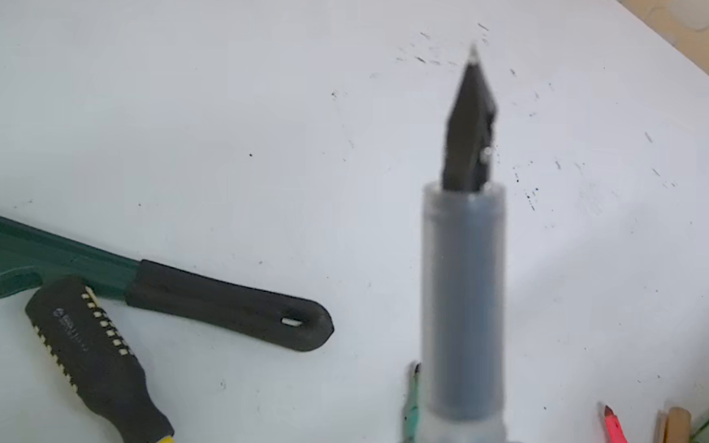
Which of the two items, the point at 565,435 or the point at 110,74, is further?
the point at 110,74

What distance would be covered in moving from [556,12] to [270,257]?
1.410 ft

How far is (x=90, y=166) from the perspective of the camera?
371 millimetres

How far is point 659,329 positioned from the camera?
0.350 meters

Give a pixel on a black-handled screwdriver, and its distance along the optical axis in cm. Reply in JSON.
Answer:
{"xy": [99, 358], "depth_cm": 27.8}

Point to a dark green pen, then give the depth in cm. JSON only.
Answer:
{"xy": [464, 324], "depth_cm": 6.2}

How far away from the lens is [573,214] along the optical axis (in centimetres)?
39.9

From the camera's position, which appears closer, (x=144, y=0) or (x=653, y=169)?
(x=653, y=169)

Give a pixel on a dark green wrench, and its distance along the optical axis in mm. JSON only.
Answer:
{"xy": [19, 264], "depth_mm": 307}

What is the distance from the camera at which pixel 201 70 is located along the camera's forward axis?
0.434 metres

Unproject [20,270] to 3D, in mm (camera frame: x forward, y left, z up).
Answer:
(307, 158, -20)

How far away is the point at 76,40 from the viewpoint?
43.5 cm

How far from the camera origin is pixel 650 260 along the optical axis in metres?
0.383

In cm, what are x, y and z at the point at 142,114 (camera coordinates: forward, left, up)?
(40.1, 13.8, 7.0)

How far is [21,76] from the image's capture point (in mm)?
408

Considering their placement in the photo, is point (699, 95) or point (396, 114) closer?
point (396, 114)

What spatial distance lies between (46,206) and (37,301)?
8.1 centimetres

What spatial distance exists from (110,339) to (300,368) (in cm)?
9.0

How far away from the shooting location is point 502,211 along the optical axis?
62 millimetres
